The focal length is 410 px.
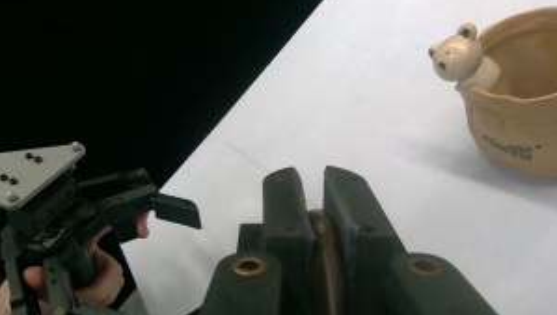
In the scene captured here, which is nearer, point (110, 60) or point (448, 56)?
point (448, 56)

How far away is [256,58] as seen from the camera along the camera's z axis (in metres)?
1.296

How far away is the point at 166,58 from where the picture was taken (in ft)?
3.770

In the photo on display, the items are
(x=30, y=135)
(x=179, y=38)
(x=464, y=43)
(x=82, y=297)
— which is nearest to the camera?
(x=464, y=43)

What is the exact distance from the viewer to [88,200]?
30.6cm

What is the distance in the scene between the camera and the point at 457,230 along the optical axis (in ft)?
0.891

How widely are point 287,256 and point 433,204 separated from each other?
0.245m

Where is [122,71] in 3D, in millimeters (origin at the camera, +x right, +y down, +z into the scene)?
(-423, -231, 1101)

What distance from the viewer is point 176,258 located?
452 mm

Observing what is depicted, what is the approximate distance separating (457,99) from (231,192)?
0.250m

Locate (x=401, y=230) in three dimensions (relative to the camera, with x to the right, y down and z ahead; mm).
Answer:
(91, 54, 298)

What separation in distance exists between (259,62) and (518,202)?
3.666 ft

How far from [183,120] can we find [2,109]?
45.9 centimetres

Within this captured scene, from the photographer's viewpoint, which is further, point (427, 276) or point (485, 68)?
point (485, 68)

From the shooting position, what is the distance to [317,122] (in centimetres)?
44.0

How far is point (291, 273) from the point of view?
77mm

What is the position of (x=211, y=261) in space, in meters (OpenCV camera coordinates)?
(-0.069, 0.107, 0.410)

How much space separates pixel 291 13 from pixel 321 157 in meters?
1.019

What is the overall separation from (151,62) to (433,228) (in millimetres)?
1015

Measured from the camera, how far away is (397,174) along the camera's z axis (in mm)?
332

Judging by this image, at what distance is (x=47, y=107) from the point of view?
103.3cm

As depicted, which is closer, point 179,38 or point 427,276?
point 427,276

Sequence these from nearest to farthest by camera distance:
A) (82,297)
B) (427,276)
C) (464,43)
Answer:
(427,276) < (464,43) < (82,297)
